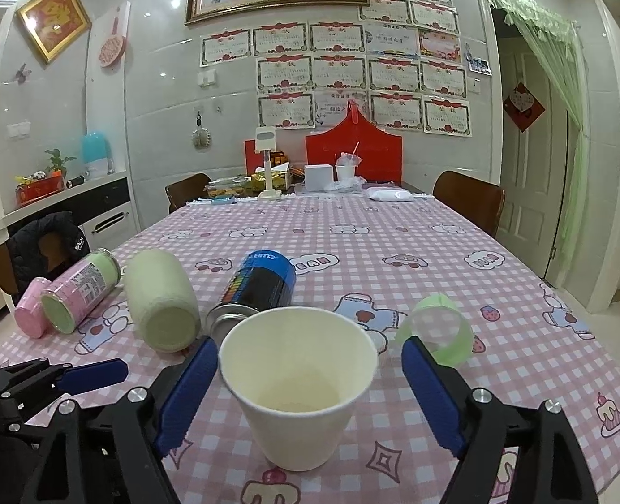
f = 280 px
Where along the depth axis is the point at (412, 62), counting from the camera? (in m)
approx. 1.077 meters
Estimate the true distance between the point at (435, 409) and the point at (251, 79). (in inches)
approx. 57.3 inches
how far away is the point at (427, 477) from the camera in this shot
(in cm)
approx. 11.8 centimeters
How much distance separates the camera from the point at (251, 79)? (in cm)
approx. 116.1 centimeters
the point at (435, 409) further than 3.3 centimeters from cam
yes
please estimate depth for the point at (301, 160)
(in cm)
approx. 131.8 centimeters
